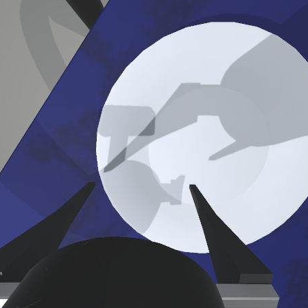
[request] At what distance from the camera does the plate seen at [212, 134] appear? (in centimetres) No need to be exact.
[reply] 20cm.
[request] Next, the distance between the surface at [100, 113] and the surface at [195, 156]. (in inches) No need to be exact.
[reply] 4in.
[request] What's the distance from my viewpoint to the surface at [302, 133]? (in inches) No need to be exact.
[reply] 7in.
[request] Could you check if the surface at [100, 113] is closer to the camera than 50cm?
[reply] Yes.
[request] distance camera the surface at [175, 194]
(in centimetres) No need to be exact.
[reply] 22cm.
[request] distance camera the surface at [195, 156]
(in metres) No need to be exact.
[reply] 0.21m.
